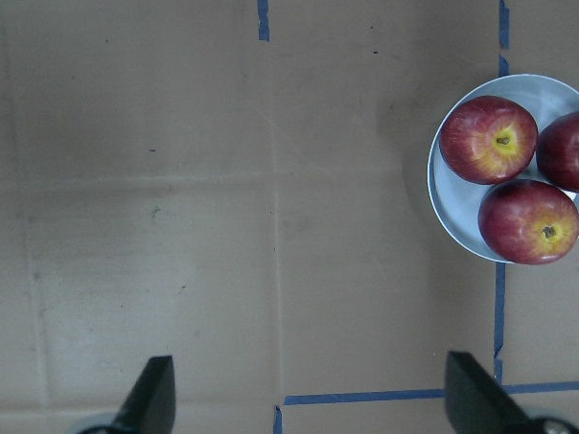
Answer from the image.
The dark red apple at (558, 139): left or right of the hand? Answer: Easy: right.
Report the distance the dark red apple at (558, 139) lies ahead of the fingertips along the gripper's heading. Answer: About 0.244 metres, forward only.
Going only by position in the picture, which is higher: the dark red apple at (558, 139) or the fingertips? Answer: In the picture, the dark red apple at (558, 139) appears higher than the fingertips.
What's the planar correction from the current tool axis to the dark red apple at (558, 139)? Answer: You'd move 0.241 metres right and 0.094 metres up.
